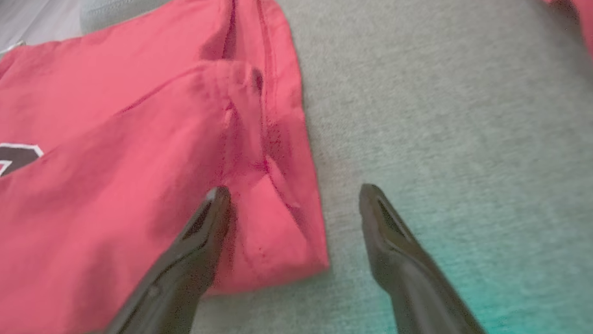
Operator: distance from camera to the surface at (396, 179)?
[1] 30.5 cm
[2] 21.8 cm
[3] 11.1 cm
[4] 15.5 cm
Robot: 3
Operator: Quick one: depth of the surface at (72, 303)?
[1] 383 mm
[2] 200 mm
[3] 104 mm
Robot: 3
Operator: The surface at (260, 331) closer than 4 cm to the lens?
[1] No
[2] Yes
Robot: 1
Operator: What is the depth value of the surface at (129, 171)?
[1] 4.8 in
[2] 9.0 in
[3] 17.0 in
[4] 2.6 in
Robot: 1
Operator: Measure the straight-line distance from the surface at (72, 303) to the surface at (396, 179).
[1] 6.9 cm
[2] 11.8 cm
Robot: 2
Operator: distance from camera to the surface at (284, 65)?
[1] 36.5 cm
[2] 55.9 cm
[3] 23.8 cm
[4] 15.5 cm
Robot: 4
